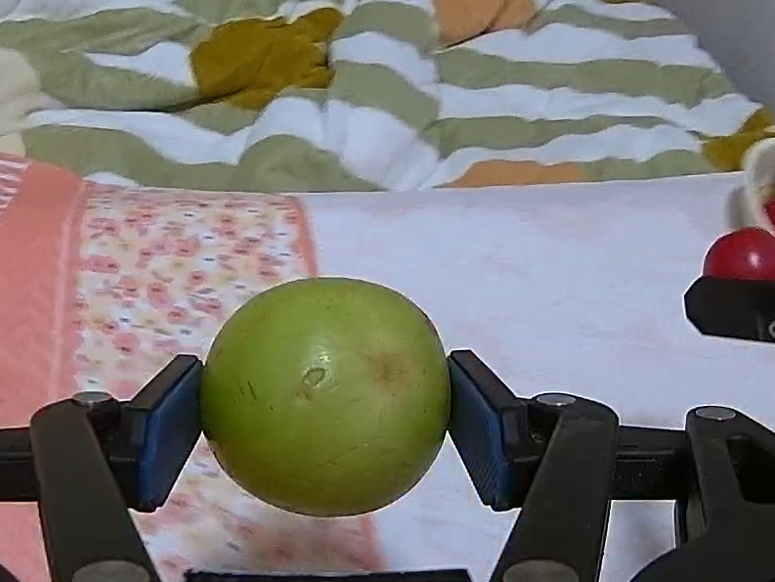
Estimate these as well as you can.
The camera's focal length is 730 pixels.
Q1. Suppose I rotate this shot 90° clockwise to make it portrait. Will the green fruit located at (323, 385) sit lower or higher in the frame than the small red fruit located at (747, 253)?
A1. higher

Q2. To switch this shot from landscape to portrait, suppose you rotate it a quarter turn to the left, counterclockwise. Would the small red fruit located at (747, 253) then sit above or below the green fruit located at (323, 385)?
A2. above

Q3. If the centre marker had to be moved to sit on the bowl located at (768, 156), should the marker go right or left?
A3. right

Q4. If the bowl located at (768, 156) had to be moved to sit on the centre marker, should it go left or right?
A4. left

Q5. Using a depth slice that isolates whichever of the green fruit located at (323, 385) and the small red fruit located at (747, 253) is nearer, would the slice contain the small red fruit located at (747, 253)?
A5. no

